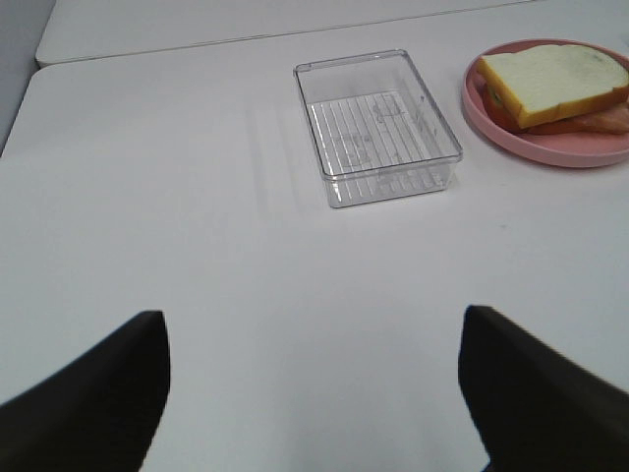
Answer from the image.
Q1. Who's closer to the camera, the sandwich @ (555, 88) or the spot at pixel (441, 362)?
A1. The spot at pixel (441, 362).

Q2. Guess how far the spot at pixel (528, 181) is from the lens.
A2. 19.2 inches.

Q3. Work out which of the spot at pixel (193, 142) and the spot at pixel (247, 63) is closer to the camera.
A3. The spot at pixel (193, 142).

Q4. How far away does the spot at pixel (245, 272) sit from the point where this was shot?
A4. 16.9 inches.

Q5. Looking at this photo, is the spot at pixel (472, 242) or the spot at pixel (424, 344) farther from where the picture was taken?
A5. The spot at pixel (472, 242).

